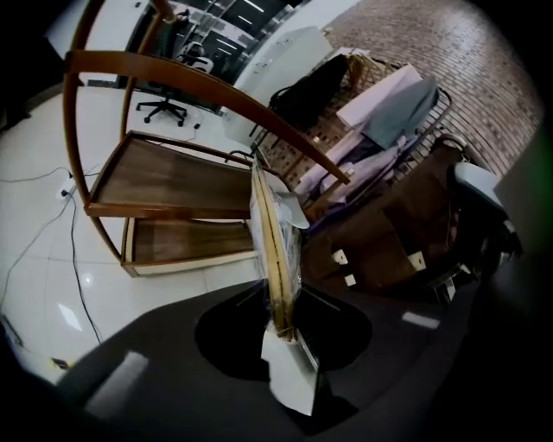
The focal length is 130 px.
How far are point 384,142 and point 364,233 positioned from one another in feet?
1.129

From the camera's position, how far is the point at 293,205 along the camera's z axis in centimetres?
44.8

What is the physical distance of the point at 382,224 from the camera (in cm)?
33.3

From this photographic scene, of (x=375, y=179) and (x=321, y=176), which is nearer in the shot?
(x=375, y=179)

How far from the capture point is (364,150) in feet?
1.680

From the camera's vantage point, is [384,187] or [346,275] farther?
[384,187]

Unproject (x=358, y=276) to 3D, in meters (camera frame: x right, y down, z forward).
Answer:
(0.261, 0.188, 0.359)

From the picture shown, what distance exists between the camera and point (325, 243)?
0.481m

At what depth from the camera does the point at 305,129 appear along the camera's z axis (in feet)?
3.781

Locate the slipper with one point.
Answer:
(275, 242)

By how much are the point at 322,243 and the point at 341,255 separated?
10.0 cm

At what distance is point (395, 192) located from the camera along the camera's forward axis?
12.56 inches

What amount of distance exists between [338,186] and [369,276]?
33.1 cm

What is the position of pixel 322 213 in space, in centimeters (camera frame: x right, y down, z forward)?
(23.4, -2.4, 64.4)

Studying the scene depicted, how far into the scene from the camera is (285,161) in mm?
1341

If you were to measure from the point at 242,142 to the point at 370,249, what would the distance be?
192.6 cm

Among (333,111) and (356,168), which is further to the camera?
(333,111)

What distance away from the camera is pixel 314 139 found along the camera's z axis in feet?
3.535
